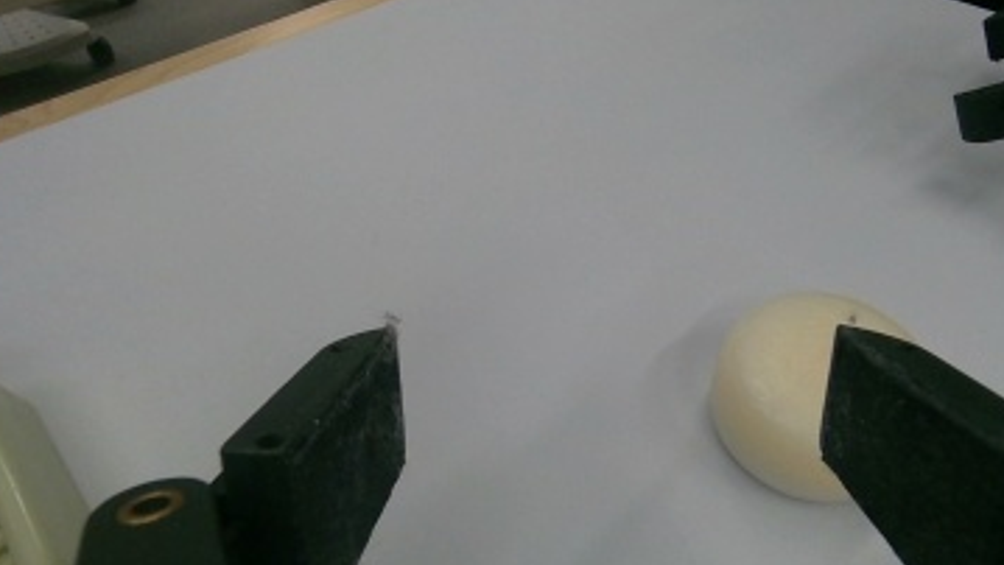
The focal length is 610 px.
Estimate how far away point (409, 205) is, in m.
0.281
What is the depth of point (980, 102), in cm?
26.4
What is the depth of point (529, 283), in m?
0.251
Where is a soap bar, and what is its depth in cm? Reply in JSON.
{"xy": [767, 398], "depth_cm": 18.0}
